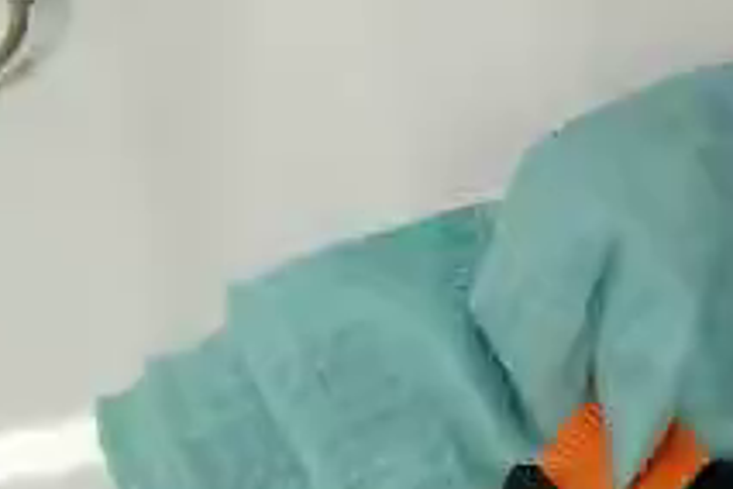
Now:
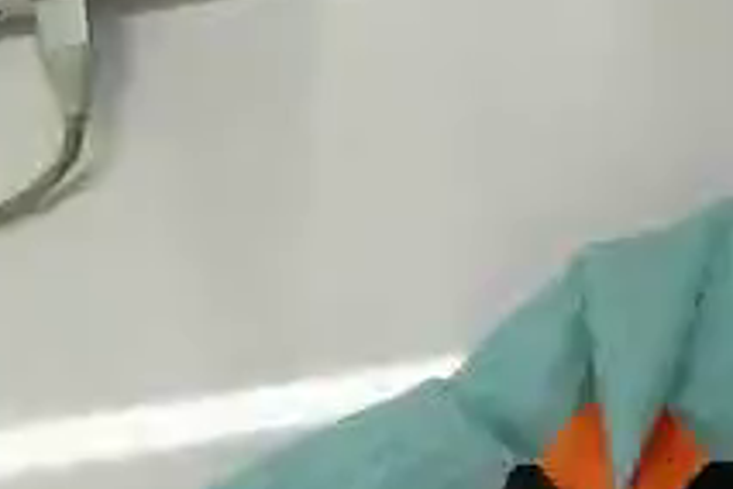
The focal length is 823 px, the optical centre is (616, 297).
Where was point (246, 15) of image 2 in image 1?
out of view
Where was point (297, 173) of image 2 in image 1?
[230, 51]
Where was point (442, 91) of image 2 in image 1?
out of view
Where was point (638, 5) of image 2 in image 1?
out of view
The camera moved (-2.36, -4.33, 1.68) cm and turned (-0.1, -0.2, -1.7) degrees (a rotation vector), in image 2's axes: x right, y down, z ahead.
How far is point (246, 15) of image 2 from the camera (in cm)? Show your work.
In image 1: out of view, so can't triangulate
Estimated depth ≈ 23.8 cm
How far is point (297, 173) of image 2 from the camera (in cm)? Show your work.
In image 1: (230, 51)
Lens distortion: small
Corrected for the turn = (230, 51) rotated by (0.1, 0.2, 1.7) degrees = (241, 39)
Parallax in y = 39 − 173 = -134 px
Pixels from centre = 39 − 297 = -258 px
Depth = (focal length × move down − pixels from centre × move ahead) ÷ parallax = (823 × (-4.33) − (-258) × 1.68) ÷ (-134) = (-3563.59 − (-433.44)) ÷ (-134) = -3130.15 ÷ (-134) = 23.4 cm
